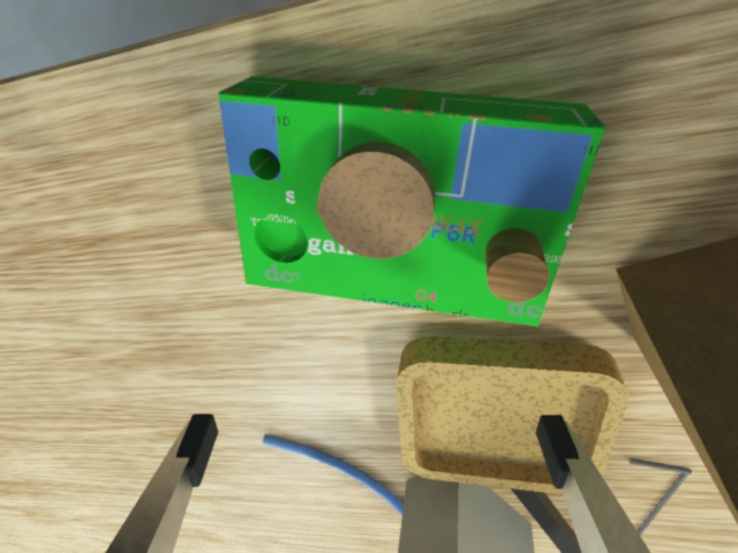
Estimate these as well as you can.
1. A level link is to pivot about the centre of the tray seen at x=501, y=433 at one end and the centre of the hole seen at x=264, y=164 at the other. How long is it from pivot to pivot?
roughly 17.4 cm
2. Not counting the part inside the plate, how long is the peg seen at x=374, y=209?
roughly 1.0 cm
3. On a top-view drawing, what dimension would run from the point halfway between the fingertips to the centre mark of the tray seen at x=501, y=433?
roughly 9.6 cm
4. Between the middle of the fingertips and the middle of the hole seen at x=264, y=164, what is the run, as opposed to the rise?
roughly 7.8 cm
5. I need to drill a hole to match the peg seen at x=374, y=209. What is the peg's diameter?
roughly 3.9 cm
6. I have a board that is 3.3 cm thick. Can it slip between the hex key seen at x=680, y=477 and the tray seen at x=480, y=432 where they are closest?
no
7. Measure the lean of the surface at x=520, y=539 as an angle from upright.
roughly 0°
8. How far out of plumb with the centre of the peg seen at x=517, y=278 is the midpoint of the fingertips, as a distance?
roughly 5.2 cm
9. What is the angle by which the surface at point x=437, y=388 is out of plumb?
roughly 90°
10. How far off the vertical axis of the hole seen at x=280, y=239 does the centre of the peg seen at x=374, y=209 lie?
roughly 4.4 cm
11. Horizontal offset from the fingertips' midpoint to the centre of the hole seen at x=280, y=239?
roughly 5.6 cm
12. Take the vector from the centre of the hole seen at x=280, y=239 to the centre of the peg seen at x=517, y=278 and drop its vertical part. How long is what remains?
roughly 8.7 cm
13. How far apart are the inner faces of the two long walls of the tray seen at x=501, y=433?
roughly 7.9 cm
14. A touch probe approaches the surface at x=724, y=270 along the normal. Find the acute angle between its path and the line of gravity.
roughly 90°
